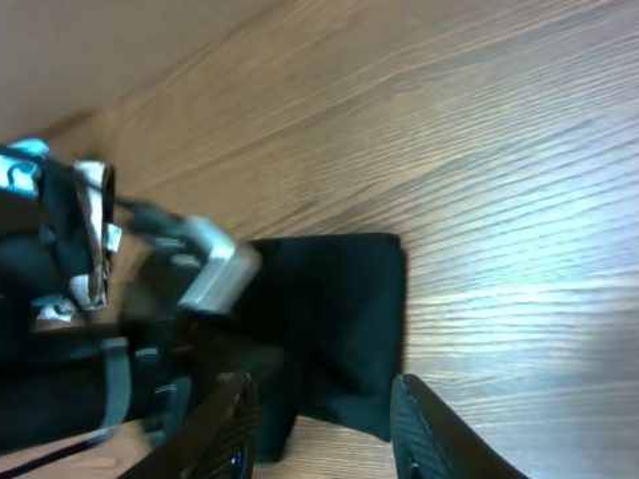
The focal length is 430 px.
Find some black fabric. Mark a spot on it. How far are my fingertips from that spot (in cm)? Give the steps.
Where the fingertips would meet: at (321, 396), depth: about 9.5 cm
Black fabric: at (321, 304), depth: about 44.3 cm
Ahead = object depth - fingertip depth = 44.3 - 9.5 = 34.8 cm
Right of the fingertips: about -0.1 cm
Down from the fingertips: about 3.3 cm
Total distance = sqrt(ahead^2 + right^2 + down^2) = sqrt(34.8^2 + (-0.1)^2 + 3.3^2) = 35.0 cm
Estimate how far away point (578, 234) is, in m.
0.34
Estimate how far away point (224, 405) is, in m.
0.07
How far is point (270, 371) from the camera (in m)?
0.29
